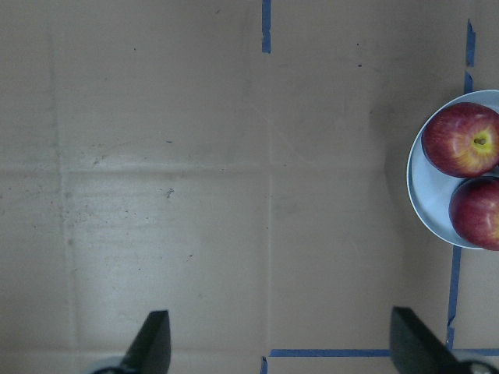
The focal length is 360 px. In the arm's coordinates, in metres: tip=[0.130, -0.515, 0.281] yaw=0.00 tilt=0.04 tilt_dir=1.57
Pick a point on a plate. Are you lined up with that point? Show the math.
Plate: at (430, 187)
Spot straight below the gripper: (263, 222)
Offset right in the picture ≈ 0.198 m
Offset up in the picture ≈ 0.038 m
Picture right, in the arm's axes = (cos(yaw), sin(yaw)) = (cos(0.00), sin(0.00)) = (1.000, 0.000)
Picture up, in the arm's axes = (-sin(yaw), cos(yaw)) = (0.000, 1.000)
Move = offset right × picture right + offset up × picture up = 0.198 × (1.000, 0.000) + 0.038 × (0.000, 1.000) = (0.198, 0.038) m
Target = tip + move = (0.130, -0.515) + (0.198, 0.038) = (0.328, -0.477) m
Length of the move = √(0.198² + 0.038²) = 0.202 m
Lined up (within 0.02 m)? 0.202 ≥ 0.02, so no
